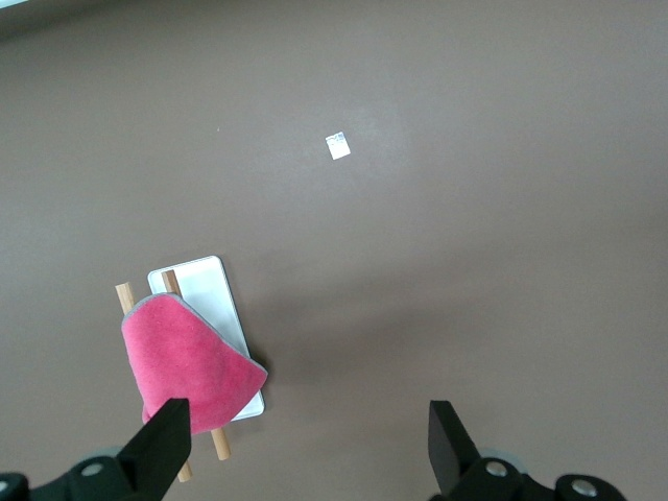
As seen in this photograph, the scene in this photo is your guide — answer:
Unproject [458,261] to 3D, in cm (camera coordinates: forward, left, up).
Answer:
(55.2, -16.6, -0.9)

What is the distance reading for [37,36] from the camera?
53.6 cm

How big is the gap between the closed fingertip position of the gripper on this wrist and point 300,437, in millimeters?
479

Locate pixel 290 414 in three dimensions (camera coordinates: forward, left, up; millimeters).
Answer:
(590, 68, -234)

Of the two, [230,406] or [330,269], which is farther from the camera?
[330,269]

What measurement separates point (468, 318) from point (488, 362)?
7.1 centimetres

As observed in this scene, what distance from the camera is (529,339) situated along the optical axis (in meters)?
0.56

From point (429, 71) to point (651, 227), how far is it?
0.36 meters

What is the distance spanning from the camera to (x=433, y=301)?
0.56 meters

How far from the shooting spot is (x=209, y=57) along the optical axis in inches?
20.92

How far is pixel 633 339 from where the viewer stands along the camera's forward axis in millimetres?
556

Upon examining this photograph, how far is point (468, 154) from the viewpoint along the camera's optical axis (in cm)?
53.4

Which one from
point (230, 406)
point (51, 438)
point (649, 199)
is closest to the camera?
point (230, 406)

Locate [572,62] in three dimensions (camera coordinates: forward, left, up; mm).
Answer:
(515, -302, 248)

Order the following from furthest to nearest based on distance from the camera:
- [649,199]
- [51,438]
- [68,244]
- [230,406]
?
[51,438] > [68,244] > [649,199] > [230,406]

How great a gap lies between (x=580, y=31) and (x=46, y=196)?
0.75 m

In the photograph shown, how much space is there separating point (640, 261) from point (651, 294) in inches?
1.96

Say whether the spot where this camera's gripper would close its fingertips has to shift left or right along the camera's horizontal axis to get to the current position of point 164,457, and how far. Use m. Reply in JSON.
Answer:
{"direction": "left", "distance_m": 0.045}

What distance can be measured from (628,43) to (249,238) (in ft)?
1.81

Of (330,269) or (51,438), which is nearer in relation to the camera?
(330,269)

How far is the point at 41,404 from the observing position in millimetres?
603

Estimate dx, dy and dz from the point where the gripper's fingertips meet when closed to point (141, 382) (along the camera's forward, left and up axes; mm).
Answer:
(283, 208, -80)

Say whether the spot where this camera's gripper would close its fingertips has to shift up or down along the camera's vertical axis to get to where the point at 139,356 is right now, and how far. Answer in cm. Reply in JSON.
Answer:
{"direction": "down", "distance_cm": 4.9}

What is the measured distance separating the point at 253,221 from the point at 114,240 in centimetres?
20.1

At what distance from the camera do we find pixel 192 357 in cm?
46.7

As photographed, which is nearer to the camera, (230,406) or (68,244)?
(230,406)

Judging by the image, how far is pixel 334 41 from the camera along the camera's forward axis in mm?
523
